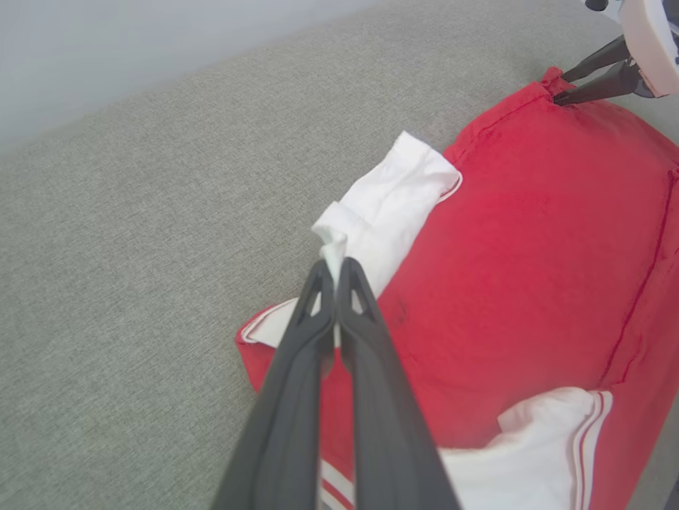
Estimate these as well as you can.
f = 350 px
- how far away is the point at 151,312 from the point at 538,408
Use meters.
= 0.234
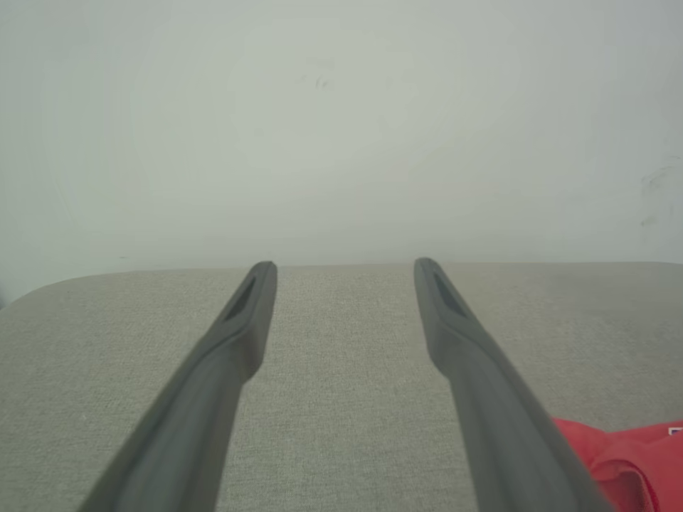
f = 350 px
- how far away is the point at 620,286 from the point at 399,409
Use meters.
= 0.408
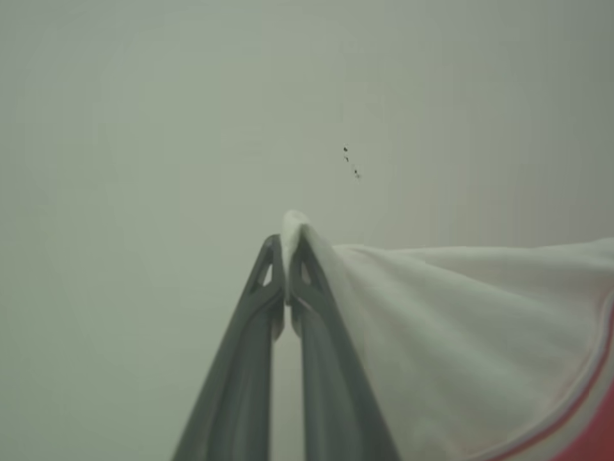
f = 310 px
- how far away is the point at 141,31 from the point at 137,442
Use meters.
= 0.519
